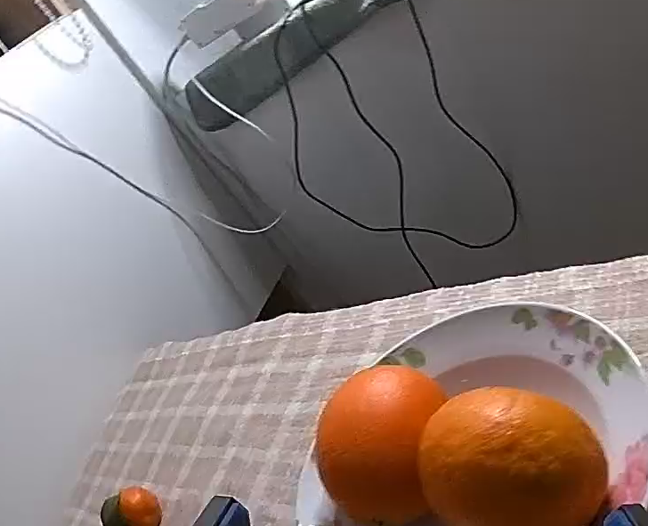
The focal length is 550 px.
<question>Check the photo: how much farther is the spot at [165, 441] than the spot at [495, 452]?</question>
<answer>by 289mm</answer>
<question>Check the photo: how much farther is the spot at [577, 39] than the spot at [574, 517]?</question>
<answer>by 307mm</answer>
<question>Check the photo: how much farther is the spot at [518, 263] than the spot at [376, 507]?</question>
<answer>by 465mm</answer>
<question>Taking 1500mm as the threshold, is the spot at [573, 239] beyond it from the camera?</question>
<answer>no</answer>
